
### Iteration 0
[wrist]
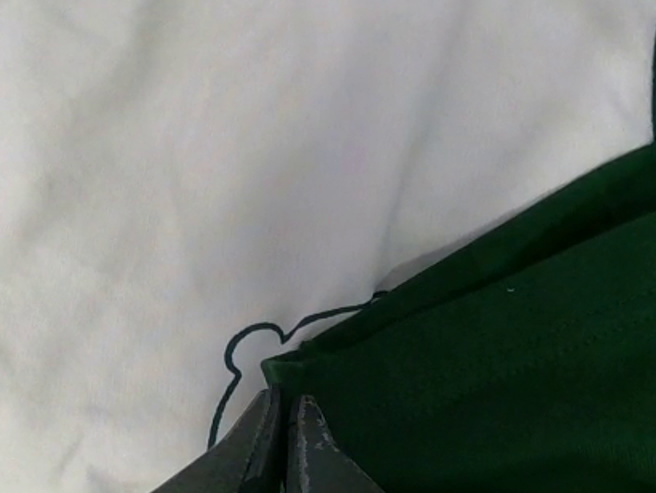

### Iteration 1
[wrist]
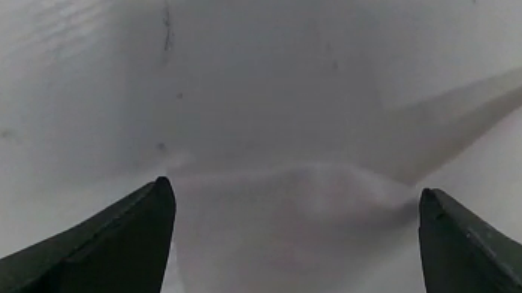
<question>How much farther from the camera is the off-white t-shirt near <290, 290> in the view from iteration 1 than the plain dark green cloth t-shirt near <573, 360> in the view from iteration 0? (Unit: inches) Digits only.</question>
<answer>1.4</answer>
